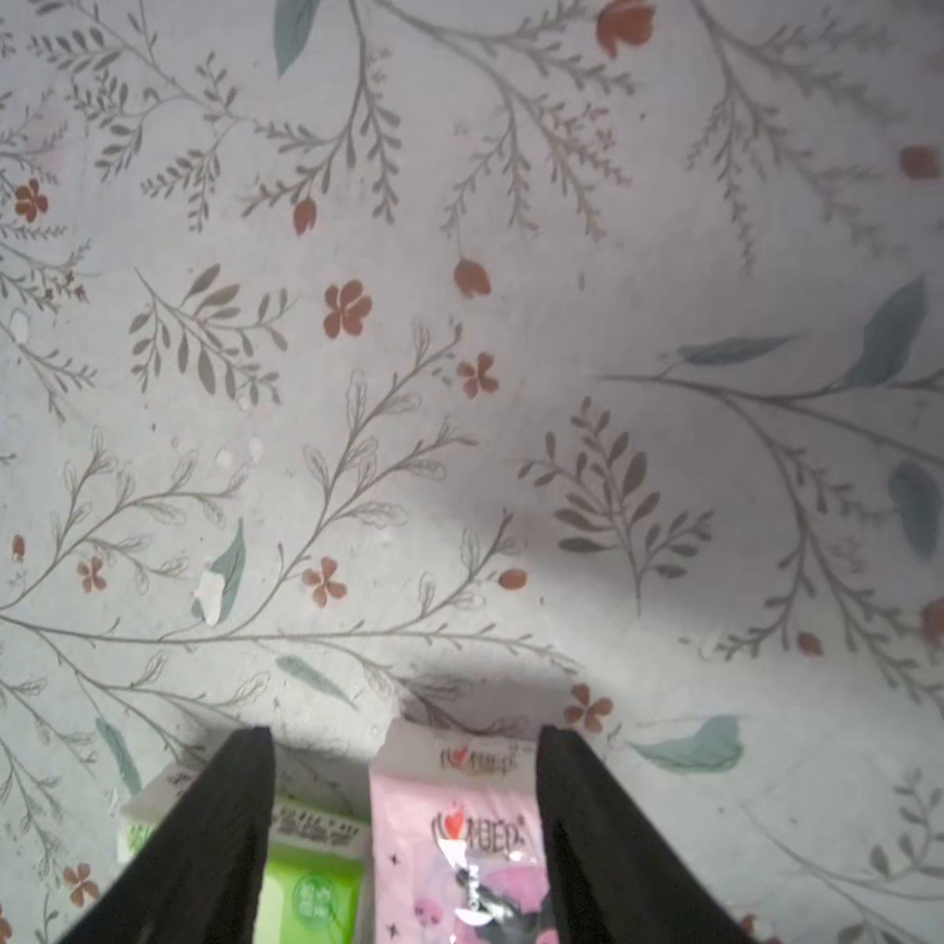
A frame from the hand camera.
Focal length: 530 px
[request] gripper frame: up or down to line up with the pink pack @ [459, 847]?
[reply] down
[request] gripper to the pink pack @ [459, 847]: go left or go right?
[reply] right
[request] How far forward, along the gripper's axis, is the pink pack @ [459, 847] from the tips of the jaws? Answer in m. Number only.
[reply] 0.013
